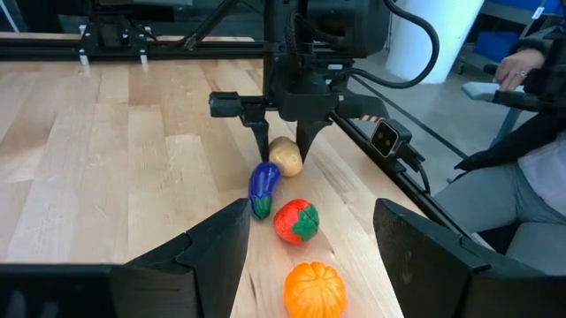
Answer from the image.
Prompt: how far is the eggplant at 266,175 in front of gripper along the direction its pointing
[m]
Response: For the fingertips to be even with the eggplant at 266,175, the arm must advance 0.204 m.

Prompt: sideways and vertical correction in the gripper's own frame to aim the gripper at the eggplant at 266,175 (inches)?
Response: The in-plane displacement from the gripper axis to the eggplant at 266,175 amounts to 1.3 in to the left and 2.8 in down.

